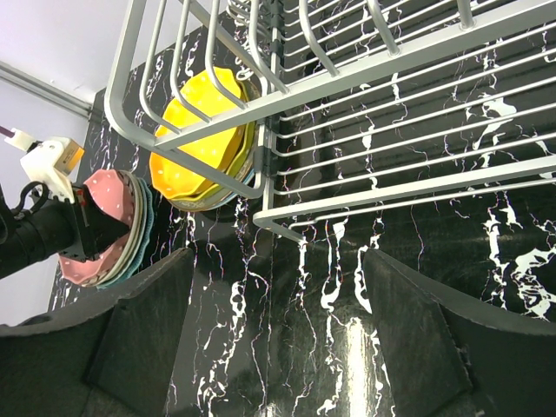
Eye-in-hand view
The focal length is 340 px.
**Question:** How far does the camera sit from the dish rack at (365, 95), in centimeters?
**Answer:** Roughly 40.0 centimeters from the viewpoint.

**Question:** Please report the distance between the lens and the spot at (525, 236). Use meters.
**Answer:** The camera is 0.276 meters from the spot at (525, 236).

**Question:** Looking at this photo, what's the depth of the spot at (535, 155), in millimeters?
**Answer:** Its depth is about 286 millimeters.

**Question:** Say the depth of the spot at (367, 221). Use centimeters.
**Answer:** 35.8 centimeters, roughly.

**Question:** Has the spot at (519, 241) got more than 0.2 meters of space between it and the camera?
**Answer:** Yes

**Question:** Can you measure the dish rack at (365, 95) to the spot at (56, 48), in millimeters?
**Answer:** Roughly 709 millimeters.

